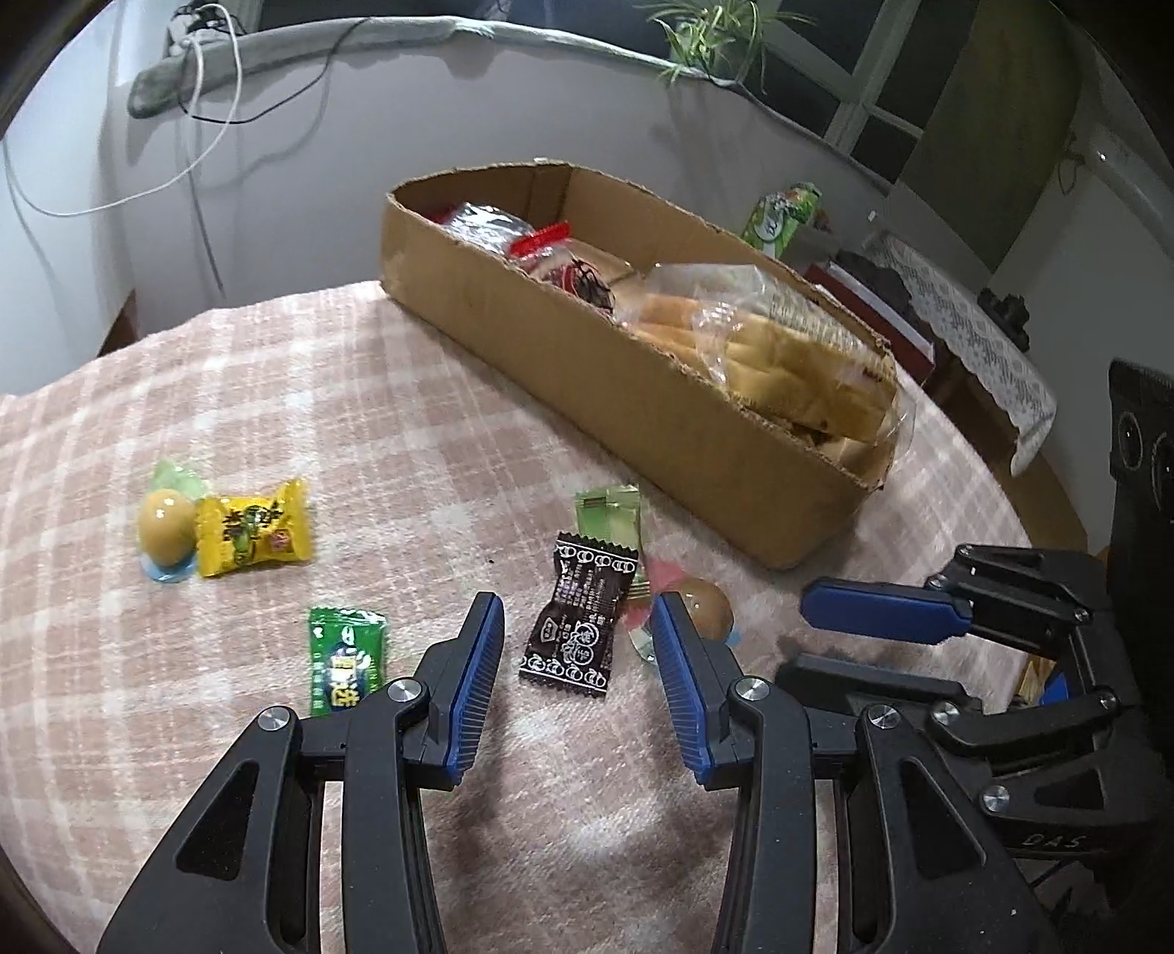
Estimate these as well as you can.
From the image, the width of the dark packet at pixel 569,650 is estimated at two centimetres.
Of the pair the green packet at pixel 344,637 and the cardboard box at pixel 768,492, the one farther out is the cardboard box.
